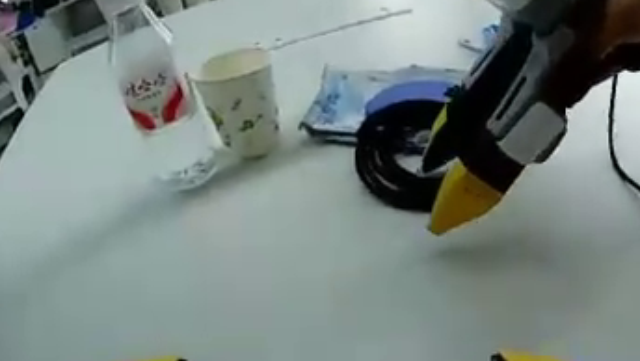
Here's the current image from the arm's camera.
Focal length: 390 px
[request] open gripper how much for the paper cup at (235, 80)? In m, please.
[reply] 0.054
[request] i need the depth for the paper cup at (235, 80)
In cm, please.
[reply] 27.8
